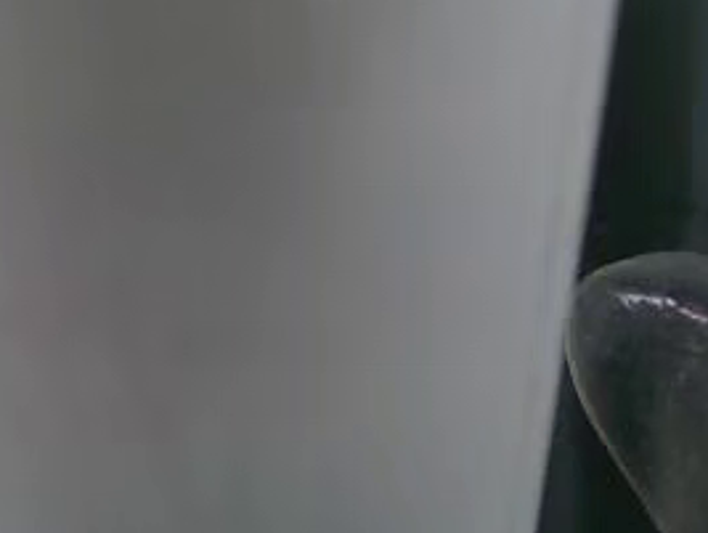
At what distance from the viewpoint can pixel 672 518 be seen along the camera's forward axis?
9.0 centimetres

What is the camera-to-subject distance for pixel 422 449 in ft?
0.197

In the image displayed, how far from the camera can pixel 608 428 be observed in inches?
3.92

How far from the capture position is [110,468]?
0.187ft
